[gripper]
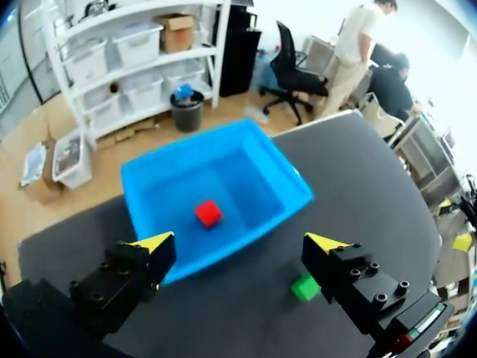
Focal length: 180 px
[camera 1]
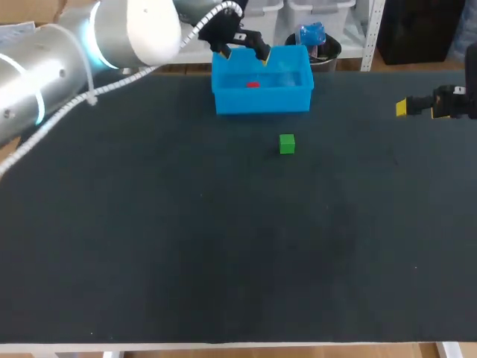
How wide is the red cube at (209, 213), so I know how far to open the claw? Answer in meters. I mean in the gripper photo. It's about 0.033 meters across.
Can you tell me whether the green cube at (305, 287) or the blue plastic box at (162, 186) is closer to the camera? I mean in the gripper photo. The green cube is nearer.
